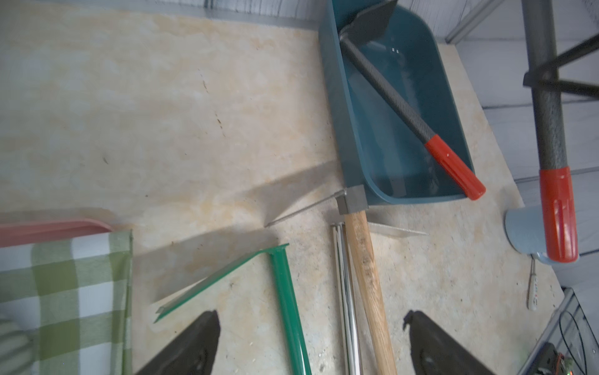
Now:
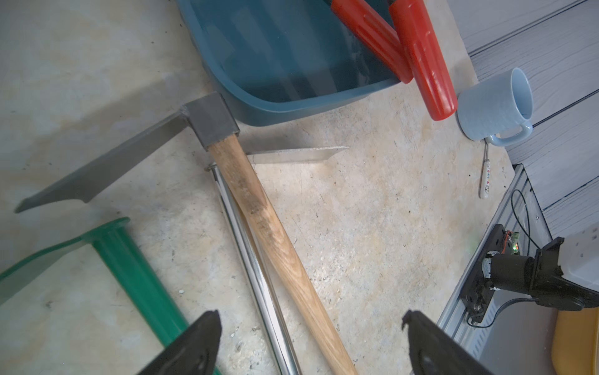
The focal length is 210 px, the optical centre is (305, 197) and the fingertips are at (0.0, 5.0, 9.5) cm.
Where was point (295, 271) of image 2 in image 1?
[381, 315]
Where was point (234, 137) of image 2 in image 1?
[364, 212]
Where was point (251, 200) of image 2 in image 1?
[365, 254]
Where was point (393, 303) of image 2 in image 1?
out of view
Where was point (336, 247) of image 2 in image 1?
[400, 311]
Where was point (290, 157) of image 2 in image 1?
[377, 230]
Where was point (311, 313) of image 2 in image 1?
[385, 356]
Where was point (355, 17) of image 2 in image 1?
[441, 154]
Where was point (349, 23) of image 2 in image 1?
[436, 157]
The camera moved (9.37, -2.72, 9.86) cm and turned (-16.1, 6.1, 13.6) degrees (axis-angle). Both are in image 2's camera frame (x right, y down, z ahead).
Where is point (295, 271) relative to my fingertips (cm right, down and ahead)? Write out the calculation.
In image 1: (381, 315)
Lens distortion: small
Without the rotation = (381, 315) rotated by (16.1, -6.1, -13.6) degrees = (367, 229)
Disparity in x = 367 - 295 = 72 px
Pixels from centre = 367 - 305 = 62 px
Depth = (focal length * move right - pixels from centre * move ahead) / disparity = (210 * 9.37 - 62 * 9.86) / 72 = (1967.7 - 611.32) / 72 = 1356.38 / 72 = 18.8 cm
Right of the camera ~ -1.0 cm
Down from the camera ~ 6.3 cm
From the fingertips = (right, down, depth) - fingertips = (-1.0, 6.3, 18.8) - (0.0, 5.0, 9.5) = (-1.0, 1.3, 9.3) cm
If I closed now, would that point be between the fingertips? no
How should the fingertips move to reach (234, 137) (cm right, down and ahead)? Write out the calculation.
In image 1: (364, 212)
Lens distortion: small
Without the rotation = (364, 212) rotated by (16.1, -6.1, -13.6) degrees = (337, 141)
Disparity in x = 337 - 234 = 103 px
Pixels from centre = 337 - 305 = 32 px
Depth = (focal length * move right - pixels from centre * move ahead) / disparity = (210 * 9.37 - 32 * 9.86) / 103 = (1967.7 - 315.52) / 103 = 1652.18 / 103 = 16.0 cm
Right of the camera ~ -5.5 cm
Down from the camera ~ -4.3 cm
From the fingertips = (right, down, depth) - fingertips = (-5.5, -4.3, 16.0) - (0.0, 5.0, 9.5) = (-5.5, -9.3, 6.5) cm
If I closed now, would that point be between the fingertips? no
